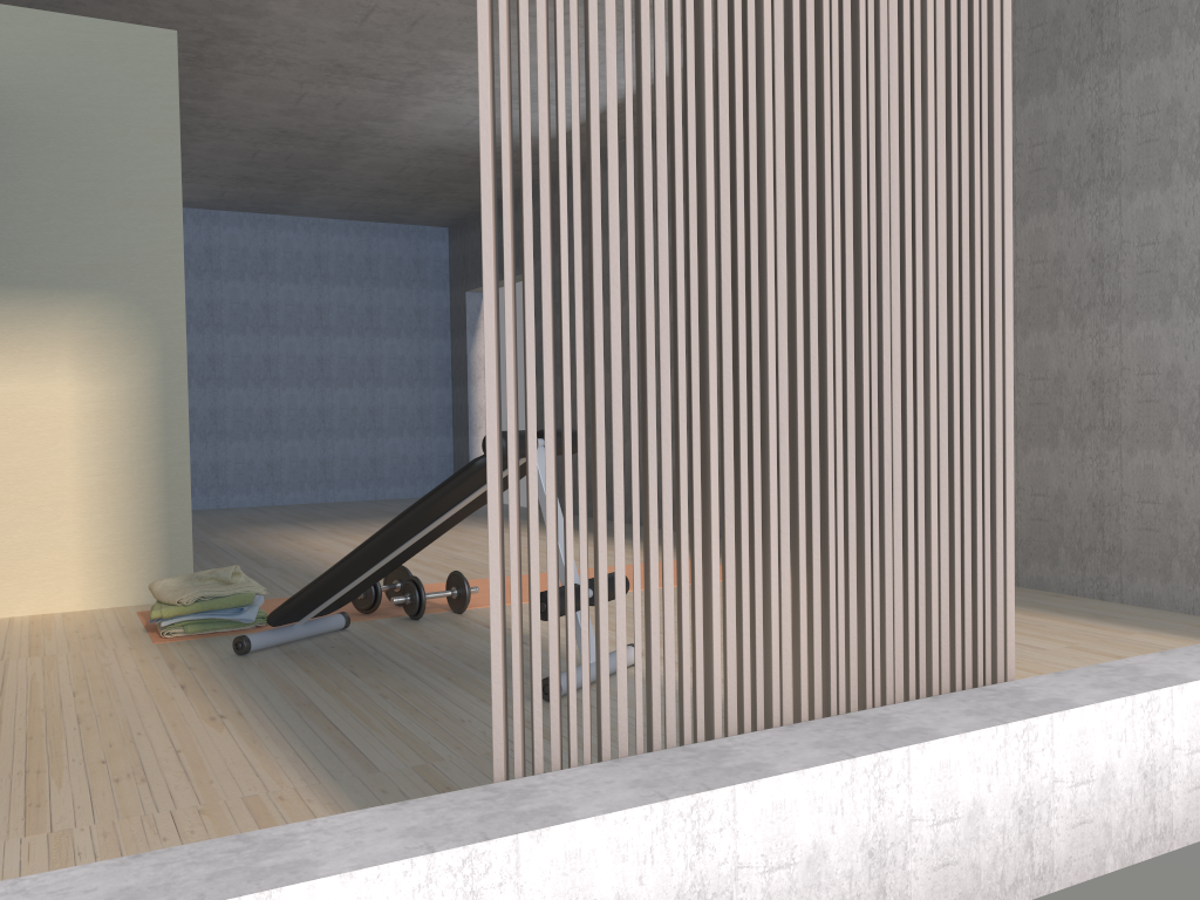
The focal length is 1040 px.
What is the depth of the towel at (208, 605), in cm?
399.2
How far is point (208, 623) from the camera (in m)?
3.996
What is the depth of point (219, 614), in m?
3.974
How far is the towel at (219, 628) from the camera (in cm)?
403.6
